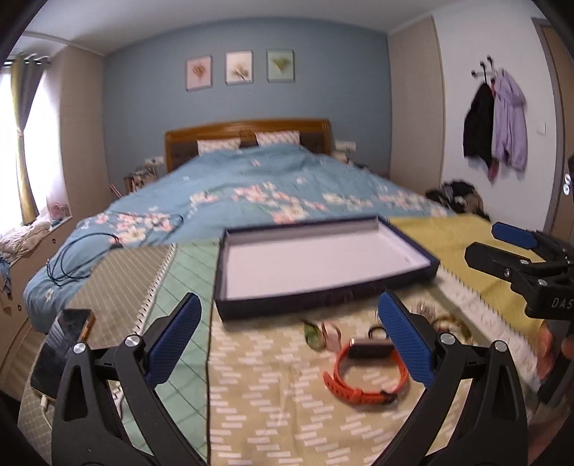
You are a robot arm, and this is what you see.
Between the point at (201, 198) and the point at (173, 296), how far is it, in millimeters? about 701 mm
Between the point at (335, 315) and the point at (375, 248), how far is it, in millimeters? about 175 mm
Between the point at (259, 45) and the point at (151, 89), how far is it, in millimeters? about 1311 mm
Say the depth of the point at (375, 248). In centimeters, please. about 36.1 cm
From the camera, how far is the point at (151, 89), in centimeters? about 176.3 cm
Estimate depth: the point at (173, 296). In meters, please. about 0.254 m
